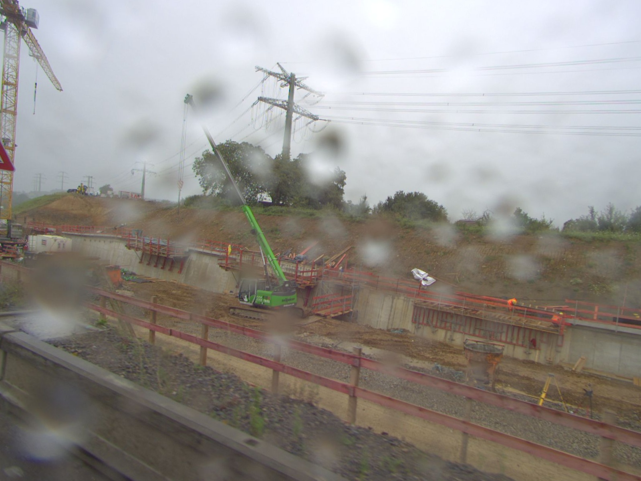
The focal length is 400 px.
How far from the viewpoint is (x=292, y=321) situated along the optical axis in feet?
90.2

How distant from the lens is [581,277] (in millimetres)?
28842

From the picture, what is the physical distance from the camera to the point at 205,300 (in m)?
32.8

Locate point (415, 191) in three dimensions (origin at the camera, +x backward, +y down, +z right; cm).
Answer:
(-7042, -839, 1697)

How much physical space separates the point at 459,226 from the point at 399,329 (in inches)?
612

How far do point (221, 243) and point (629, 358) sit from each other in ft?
137

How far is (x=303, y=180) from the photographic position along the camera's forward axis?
242 ft

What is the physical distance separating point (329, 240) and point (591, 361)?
2706cm

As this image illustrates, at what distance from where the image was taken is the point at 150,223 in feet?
221

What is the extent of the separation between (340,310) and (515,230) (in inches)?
726

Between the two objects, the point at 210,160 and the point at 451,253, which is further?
the point at 210,160

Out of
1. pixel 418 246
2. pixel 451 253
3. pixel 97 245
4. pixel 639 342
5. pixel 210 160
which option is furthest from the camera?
pixel 210 160

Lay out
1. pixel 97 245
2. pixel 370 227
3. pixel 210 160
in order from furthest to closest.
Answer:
pixel 210 160
pixel 97 245
pixel 370 227

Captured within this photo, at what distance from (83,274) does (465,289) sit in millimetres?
36619

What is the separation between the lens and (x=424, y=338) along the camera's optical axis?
2522 centimetres

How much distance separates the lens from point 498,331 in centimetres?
2668

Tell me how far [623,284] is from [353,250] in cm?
2277

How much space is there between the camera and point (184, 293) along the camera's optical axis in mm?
34701

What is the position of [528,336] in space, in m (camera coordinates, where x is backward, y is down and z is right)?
(-25.68, 6.12, 13.87)

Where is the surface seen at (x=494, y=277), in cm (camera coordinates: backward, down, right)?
(-3141, 287, 1408)

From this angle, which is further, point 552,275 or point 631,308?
point 552,275

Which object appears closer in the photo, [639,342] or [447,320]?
[639,342]

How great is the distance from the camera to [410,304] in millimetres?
30799
